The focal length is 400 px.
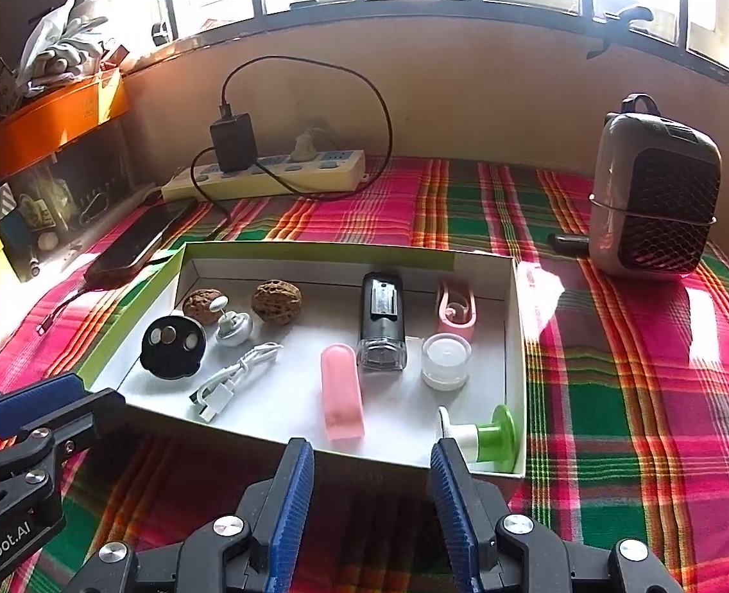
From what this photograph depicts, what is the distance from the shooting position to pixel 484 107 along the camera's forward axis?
0.442 metres

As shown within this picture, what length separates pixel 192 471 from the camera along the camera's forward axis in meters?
0.173

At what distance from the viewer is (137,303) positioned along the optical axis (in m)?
0.236

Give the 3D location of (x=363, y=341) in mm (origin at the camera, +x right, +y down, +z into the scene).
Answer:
(-1, 24, 208)

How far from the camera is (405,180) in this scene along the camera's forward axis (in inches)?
17.25

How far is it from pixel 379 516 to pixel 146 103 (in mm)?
642

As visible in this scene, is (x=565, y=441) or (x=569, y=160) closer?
(x=565, y=441)

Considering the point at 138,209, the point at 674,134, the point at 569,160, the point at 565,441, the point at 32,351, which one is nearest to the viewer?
the point at 565,441

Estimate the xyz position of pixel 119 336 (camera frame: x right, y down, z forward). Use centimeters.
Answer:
(-15.9, 2.1, 22.0)

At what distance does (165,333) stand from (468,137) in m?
0.425

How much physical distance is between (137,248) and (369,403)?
11.53 inches

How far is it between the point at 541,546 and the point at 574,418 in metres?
0.141

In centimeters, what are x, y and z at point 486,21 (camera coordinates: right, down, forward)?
(14.0, -33.5, 37.2)

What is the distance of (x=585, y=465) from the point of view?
0.158 metres

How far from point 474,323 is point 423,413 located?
0.059 m

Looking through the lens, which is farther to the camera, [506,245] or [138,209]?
[138,209]

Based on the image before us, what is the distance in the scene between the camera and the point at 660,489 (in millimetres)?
138

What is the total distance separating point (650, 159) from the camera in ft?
0.683

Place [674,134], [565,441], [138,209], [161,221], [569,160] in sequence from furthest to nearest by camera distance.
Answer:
[138,209] → [569,160] → [161,221] → [674,134] → [565,441]

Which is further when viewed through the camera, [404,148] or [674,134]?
[404,148]

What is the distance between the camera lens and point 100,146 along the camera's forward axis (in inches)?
18.37

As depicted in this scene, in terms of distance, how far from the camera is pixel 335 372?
18.7 centimetres

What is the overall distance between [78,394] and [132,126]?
1.818ft
